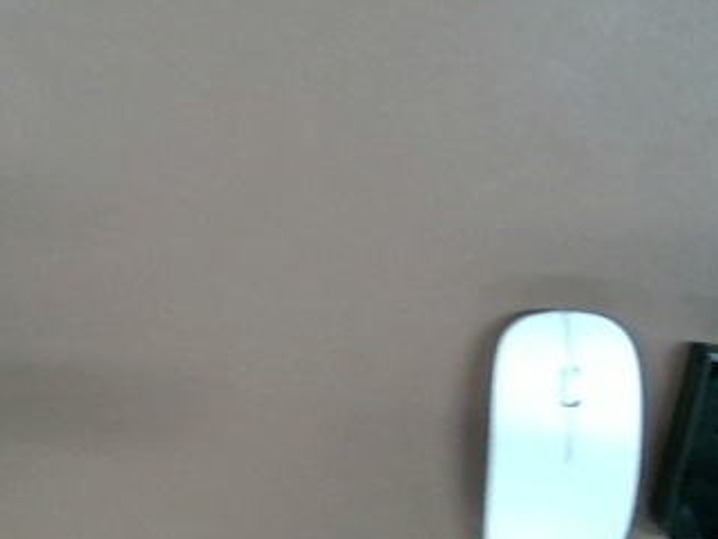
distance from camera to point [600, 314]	361mm
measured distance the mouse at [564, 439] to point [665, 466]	55mm
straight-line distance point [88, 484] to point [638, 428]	224mm
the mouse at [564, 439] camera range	344mm
